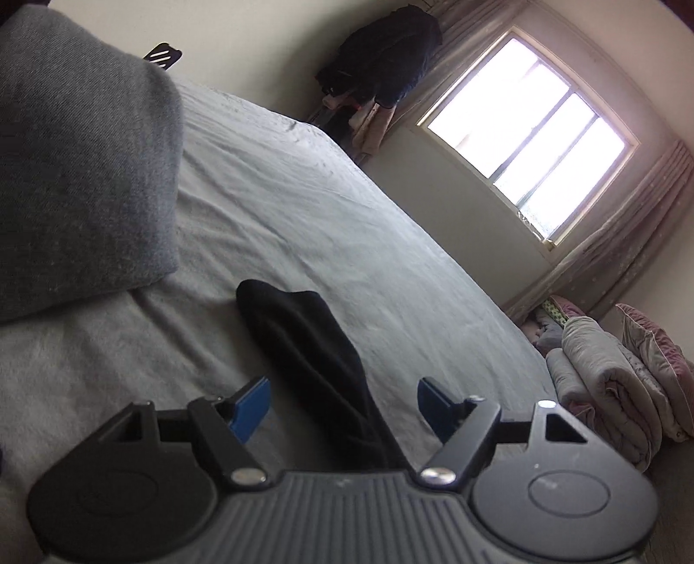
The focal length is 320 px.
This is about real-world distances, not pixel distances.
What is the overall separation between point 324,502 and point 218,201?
297 millimetres

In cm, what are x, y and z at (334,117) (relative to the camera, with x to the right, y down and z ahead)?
(-5.4, -132.4, 200.9)

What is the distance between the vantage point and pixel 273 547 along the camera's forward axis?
0.044 m

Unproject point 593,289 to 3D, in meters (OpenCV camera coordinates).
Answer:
(1.834, -0.122, 1.851)

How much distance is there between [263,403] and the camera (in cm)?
12.3

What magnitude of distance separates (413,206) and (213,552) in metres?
2.361

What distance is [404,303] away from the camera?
445mm

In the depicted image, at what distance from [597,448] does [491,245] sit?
2341mm

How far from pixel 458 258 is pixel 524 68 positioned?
1.708m

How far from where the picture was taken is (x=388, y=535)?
1.89 inches

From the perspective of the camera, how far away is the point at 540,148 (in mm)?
1914

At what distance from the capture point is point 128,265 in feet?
0.433

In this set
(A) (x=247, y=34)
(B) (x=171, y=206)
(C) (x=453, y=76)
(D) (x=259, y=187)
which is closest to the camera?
(B) (x=171, y=206)

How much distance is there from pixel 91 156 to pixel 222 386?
0.416 feet

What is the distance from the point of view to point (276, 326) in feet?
0.636

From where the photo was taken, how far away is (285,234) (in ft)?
1.098

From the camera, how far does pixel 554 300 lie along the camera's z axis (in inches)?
71.10

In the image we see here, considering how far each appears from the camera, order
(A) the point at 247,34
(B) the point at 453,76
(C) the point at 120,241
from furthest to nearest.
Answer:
(B) the point at 453,76 > (A) the point at 247,34 > (C) the point at 120,241

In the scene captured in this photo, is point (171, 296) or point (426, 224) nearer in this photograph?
point (171, 296)

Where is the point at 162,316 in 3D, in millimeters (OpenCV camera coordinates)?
(-96, 6, 154)

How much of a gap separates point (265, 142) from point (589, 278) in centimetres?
227.6

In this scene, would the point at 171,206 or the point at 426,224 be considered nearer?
the point at 171,206

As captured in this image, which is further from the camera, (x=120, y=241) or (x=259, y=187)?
(x=259, y=187)
